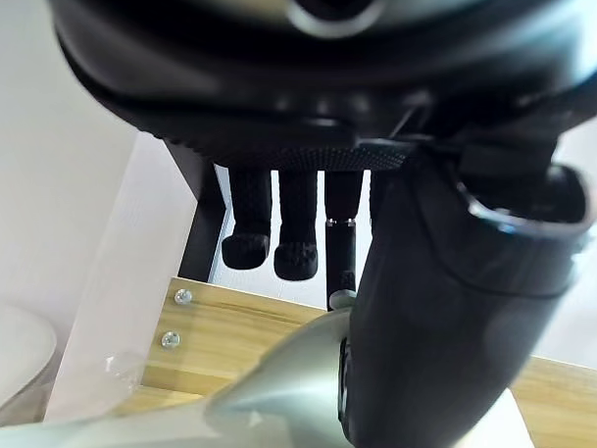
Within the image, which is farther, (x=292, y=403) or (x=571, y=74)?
(x=292, y=403)

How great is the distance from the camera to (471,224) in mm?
41

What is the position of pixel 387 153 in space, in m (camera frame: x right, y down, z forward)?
(0.018, -0.014, 0.059)

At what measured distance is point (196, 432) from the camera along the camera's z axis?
0.401 feet

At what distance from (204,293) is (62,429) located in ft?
0.274

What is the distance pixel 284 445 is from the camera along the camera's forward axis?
100 millimetres

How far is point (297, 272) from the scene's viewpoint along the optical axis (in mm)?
120

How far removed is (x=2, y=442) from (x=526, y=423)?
29.5 cm

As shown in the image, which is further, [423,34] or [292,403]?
[292,403]

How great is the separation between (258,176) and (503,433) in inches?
6.09

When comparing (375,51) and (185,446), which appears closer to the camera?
(375,51)

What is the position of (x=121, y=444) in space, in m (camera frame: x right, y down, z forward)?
(-0.076, 0.094, 0.123)

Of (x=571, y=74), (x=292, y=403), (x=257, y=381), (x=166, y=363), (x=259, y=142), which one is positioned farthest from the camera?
(x=166, y=363)

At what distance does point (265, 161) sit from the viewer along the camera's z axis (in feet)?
0.236

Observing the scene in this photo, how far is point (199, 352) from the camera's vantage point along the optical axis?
0.549 feet

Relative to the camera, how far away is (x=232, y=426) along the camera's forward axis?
0.116 m

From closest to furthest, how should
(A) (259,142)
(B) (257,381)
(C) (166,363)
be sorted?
(A) (259,142) < (B) (257,381) < (C) (166,363)

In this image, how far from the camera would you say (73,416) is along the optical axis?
18.5 cm

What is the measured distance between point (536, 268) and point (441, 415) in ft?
0.098

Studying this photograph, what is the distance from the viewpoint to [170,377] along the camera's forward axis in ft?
0.539

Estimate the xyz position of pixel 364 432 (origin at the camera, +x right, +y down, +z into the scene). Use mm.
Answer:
(14, 43, 58)

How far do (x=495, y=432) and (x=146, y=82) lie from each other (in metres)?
0.166

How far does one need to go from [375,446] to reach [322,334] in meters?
0.046
